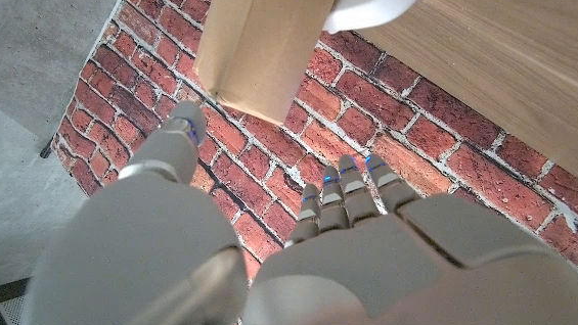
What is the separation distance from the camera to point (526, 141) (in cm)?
42.7

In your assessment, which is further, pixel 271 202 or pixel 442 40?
pixel 271 202

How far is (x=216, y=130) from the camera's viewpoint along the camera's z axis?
2.101ft

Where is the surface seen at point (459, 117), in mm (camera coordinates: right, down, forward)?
(355, -86, 471)

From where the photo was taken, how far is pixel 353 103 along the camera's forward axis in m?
0.539

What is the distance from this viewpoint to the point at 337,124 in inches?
21.40

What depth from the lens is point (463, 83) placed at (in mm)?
425

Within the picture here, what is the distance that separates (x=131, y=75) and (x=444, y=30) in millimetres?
837

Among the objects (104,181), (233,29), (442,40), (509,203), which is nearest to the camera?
(233,29)

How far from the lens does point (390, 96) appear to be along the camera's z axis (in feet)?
1.690

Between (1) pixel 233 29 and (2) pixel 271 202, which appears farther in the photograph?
(2) pixel 271 202

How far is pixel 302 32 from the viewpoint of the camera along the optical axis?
0.460ft

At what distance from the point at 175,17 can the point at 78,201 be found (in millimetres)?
937

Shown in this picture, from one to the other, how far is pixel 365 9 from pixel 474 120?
0.478 meters

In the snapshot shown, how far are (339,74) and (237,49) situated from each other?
1.547ft

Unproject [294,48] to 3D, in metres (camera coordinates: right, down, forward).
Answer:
(0.003, -0.063, 0.142)

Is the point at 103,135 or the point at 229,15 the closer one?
the point at 229,15

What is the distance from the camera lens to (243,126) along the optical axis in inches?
24.29

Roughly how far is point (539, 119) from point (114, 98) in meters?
1.055

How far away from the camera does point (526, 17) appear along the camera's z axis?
27.1 centimetres

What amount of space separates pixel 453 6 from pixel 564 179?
376mm

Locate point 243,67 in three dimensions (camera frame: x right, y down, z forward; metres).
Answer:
(-0.026, -0.050, 0.136)

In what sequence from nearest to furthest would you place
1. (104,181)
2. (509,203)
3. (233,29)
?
(233,29)
(509,203)
(104,181)
